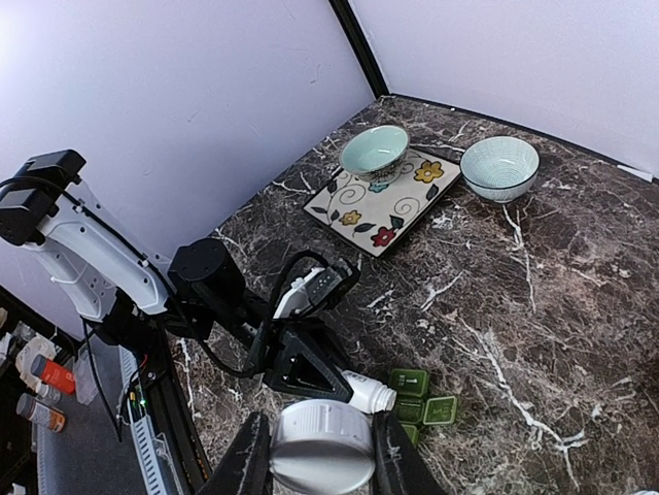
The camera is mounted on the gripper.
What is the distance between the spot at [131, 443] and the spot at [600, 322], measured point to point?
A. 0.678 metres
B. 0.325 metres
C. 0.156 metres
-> A. 0.678 metres
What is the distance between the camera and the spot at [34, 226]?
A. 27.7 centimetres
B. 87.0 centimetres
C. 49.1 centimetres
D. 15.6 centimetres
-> A. 27.7 centimetres
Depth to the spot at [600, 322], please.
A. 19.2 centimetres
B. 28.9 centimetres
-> B. 28.9 centimetres
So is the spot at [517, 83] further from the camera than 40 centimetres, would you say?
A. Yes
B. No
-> A. Yes
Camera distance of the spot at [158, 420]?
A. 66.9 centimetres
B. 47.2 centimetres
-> B. 47.2 centimetres
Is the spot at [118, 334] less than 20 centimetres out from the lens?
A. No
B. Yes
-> A. No
